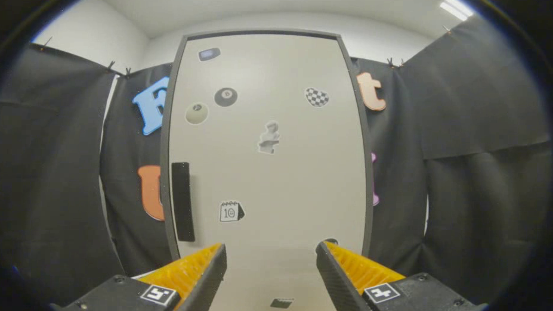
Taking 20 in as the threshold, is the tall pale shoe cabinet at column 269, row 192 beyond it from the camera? Nope
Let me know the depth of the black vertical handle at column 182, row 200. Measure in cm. 28.5 cm
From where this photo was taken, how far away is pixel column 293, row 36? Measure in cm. 38.8 cm
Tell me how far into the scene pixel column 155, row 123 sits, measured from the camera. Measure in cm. 86.5 cm
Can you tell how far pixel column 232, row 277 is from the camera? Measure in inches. 11.3 in
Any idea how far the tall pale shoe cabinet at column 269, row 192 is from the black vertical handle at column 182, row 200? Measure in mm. 150 mm
